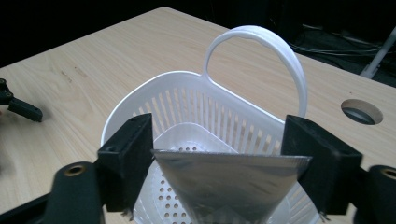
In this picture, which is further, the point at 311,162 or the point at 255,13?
the point at 255,13

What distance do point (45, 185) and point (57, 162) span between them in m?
0.03

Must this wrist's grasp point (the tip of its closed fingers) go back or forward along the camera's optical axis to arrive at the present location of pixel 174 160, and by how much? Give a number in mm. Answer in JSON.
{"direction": "back", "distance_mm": 40}

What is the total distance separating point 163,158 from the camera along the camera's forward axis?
73mm

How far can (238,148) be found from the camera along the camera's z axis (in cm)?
20.8

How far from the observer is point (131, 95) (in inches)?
6.83

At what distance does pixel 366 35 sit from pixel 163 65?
1.92 meters

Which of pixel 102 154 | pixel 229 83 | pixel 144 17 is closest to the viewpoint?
pixel 102 154

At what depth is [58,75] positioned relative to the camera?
38.0 cm

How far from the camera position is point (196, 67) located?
1.219 ft

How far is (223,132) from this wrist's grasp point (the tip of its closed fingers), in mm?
101

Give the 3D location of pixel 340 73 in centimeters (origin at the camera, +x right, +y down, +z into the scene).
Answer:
(24.0, -6.5, 33.9)

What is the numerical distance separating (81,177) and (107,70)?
1.181 ft

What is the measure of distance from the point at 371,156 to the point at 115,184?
0.28m

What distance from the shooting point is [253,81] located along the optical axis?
33.6 centimetres

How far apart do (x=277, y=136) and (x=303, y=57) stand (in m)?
0.29

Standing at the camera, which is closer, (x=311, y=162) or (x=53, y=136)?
(x=311, y=162)

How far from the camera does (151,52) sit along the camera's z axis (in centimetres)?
41.5

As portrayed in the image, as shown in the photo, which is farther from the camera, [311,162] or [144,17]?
[144,17]

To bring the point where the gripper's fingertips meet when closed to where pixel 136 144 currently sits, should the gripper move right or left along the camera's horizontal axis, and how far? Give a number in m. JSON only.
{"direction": "left", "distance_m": 0.032}

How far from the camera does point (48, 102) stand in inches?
12.93

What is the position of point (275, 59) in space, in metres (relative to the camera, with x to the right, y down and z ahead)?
(0.146, -0.098, 0.377)

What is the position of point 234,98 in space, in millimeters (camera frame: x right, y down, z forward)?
(30, -11, 168)

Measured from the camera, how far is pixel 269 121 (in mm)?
152

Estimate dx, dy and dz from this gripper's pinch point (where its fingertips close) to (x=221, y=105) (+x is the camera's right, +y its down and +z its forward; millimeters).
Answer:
(13, -12, 73)

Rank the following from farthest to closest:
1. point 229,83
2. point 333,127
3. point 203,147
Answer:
1. point 229,83
2. point 333,127
3. point 203,147

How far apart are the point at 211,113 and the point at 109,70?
26.2 centimetres
